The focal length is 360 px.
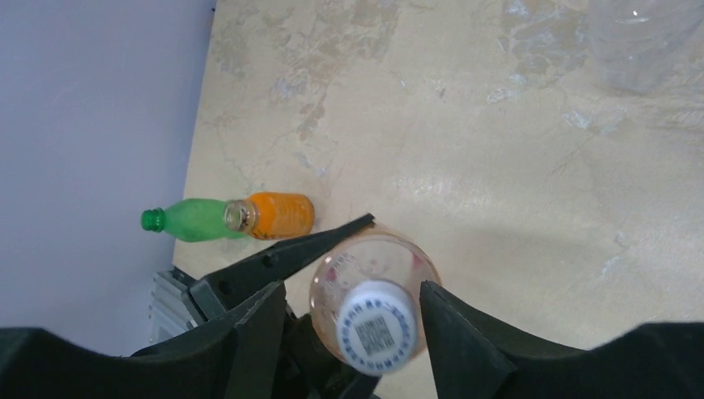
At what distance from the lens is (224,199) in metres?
0.620

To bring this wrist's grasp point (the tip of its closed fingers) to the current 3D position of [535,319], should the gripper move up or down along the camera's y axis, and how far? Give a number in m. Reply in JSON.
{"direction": "down", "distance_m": 0.076}

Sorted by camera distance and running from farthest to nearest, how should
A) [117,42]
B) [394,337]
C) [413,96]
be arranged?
[117,42] > [413,96] > [394,337]

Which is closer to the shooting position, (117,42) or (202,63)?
(117,42)

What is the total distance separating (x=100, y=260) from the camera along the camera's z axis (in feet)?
2.054

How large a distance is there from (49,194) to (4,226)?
0.223 ft

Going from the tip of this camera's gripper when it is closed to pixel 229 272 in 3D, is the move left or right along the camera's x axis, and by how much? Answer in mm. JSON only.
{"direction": "left", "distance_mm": 64}

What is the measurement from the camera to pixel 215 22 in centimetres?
65.1

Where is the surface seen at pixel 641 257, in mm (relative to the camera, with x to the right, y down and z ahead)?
(240, 45, 302)

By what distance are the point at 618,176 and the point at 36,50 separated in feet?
2.381

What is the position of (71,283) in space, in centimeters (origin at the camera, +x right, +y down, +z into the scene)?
(-48.2, 13.3, 59.9)

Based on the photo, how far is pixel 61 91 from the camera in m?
0.527

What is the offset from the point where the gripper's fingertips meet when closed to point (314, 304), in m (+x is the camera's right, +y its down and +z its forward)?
(-0.020, 0.015, 0.036)

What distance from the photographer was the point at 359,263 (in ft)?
0.563

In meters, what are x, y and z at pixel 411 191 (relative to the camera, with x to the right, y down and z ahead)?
(0.062, -0.014, 0.424)

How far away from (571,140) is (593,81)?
0.055 metres

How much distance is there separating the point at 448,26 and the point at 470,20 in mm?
24

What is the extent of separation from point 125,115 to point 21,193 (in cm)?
18.5

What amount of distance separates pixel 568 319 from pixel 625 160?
152 mm

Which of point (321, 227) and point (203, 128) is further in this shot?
point (203, 128)

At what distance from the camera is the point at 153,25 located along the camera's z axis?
601 millimetres

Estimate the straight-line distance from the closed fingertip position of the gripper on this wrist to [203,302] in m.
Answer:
0.078

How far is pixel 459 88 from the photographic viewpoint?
395 mm

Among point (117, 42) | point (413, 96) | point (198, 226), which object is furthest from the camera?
point (117, 42)

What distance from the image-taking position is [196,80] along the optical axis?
0.680 metres

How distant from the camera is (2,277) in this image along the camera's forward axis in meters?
0.527

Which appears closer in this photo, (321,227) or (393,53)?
(393,53)
